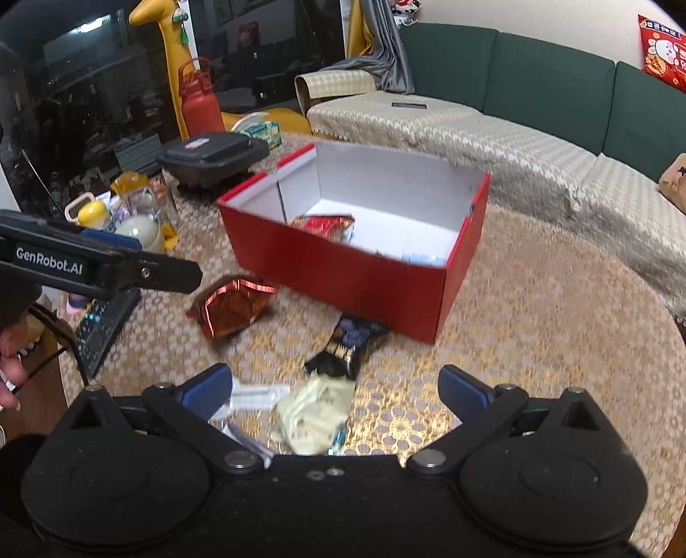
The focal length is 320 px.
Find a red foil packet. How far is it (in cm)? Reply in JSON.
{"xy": [229, 307], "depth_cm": 32.6}
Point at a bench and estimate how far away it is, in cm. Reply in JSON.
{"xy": [532, 147], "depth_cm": 87.4}
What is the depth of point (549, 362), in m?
0.278
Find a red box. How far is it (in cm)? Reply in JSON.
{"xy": [343, 274], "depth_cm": 30.6}
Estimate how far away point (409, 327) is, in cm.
30.9
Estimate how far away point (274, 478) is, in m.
0.052
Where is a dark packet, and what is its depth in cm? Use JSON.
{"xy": [352, 343], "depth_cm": 28.9}
